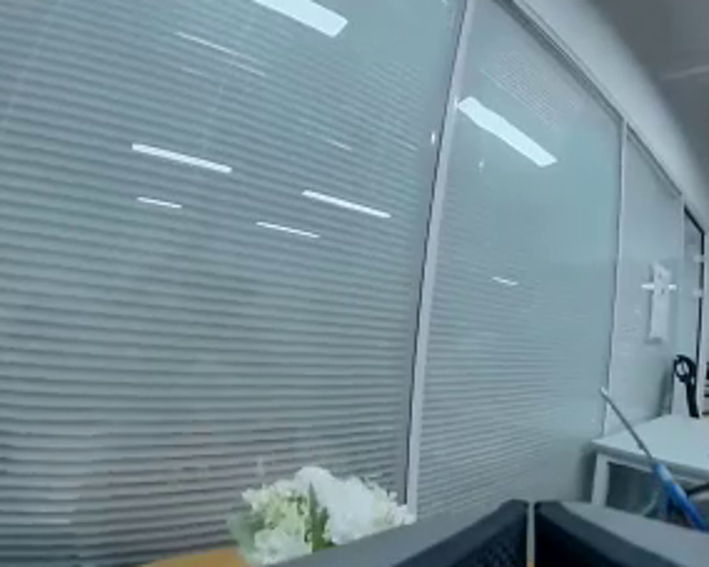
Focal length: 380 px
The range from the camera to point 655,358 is 1.71 m.
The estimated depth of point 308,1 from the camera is 0.83 m.
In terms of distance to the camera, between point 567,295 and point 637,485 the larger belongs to point 637,485.
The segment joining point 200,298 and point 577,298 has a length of 1.25 m.
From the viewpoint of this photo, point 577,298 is 1.28 m away.
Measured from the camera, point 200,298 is 0.74 m away.
